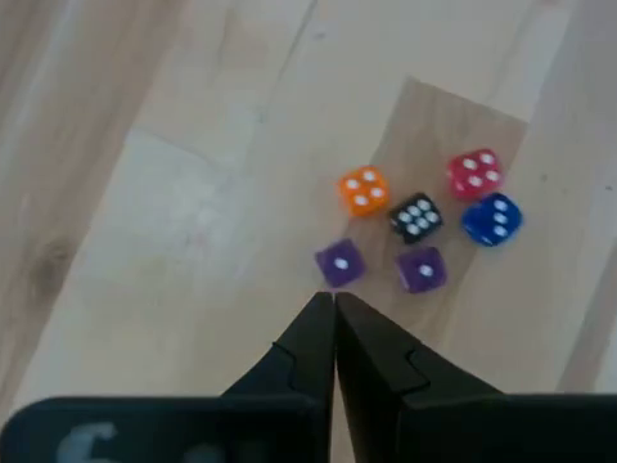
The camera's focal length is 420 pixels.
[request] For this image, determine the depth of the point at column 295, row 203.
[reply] 151 millimetres
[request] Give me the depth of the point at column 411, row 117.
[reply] 151 millimetres
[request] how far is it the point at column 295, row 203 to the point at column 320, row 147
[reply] 23 millimetres
